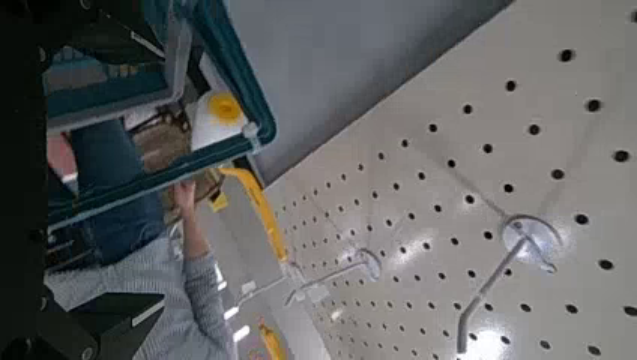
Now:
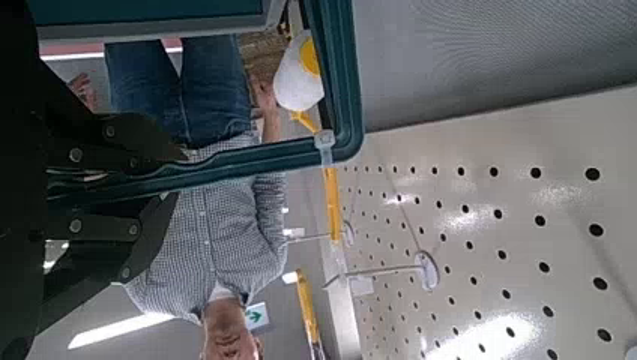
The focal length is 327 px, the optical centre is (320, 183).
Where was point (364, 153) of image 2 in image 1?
[288, 190]
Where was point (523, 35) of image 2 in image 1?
[364, 62]
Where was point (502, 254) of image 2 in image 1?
[411, 215]
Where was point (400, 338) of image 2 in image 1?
[374, 346]
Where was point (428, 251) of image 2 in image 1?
[364, 246]
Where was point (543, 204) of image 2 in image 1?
[417, 163]
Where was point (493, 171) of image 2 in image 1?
[380, 155]
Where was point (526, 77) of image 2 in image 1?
[377, 88]
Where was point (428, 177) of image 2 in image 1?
[341, 184]
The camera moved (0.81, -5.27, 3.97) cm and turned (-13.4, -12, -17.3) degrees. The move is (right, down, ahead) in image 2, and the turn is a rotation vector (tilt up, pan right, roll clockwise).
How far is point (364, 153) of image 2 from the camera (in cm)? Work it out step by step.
In image 1: (288, 190)
Lens distortion: small
Without the rotation = (288, 190) rotated by (13.4, 12, 17.3) degrees = (367, 114)
Shift in y = 114 - 153 = -39 px
Pixels from centre = 114 - 183 = -69 px
Depth = (focal length × move down - pixels from centre × move ahead) / shift = (327 × (-5.27) - (-69) × 3.97) / (-39) = (-1723.29 - (-273.93)) / (-39) = -1449.36 / (-39) = 37.2 cm
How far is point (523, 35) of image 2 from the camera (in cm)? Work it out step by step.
In image 1: (364, 62)
Lens distortion: small
Without the rotation = (364, 62) rotated by (13.4, 12, 17.3) degrees = (501, -12)
Shift in y = -12 - 35 = -47 px
Pixels from centre = -12 - 183 = -195 px
Depth = (focal length × move down - pixels from centre × move ahead) / shift = (327 × (-5.27) - (-195) × 3.97) / (-47) = (-1723.29 - (-774.15)) / (-47) = -949.14 / (-47) = 20.2 cm
